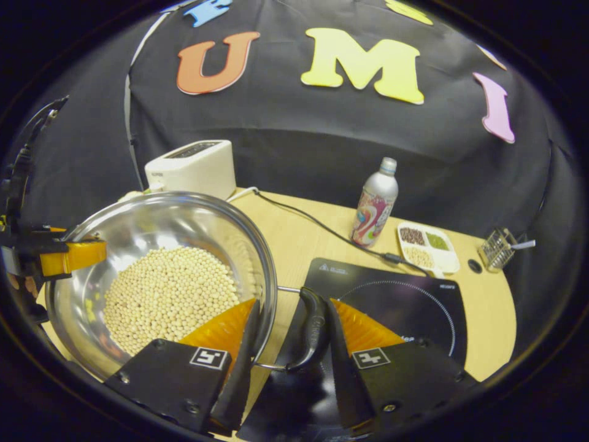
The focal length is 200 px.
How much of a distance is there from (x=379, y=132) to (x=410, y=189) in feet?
0.75

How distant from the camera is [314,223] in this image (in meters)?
0.46

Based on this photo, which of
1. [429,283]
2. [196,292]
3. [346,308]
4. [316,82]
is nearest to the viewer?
[346,308]

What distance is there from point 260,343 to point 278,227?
348 mm

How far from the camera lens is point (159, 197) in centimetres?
22.7

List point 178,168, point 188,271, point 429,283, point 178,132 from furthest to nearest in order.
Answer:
point 178,132 > point 178,168 > point 429,283 > point 188,271

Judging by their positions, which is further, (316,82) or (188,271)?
(316,82)

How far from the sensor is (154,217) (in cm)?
22.9

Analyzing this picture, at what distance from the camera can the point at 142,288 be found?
0.575 ft

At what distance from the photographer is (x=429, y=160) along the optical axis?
1.531 feet

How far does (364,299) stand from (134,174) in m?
0.87

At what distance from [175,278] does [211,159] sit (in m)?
0.30

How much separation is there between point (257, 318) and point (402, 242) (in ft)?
1.26

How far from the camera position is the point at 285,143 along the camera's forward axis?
556 millimetres

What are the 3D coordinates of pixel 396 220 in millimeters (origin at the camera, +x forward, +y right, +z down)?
(481, 274, -4)

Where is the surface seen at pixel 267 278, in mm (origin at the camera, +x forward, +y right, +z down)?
(142, -20, 49)

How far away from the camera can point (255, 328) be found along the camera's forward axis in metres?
0.10

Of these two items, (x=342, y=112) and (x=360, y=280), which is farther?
(x=342, y=112)

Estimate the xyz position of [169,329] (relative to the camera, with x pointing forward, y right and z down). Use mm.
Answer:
(144, -132, 130)

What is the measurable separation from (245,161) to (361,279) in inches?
20.67

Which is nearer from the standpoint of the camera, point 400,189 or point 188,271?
point 188,271

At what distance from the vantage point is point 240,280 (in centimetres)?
19.7

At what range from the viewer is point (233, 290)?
194mm
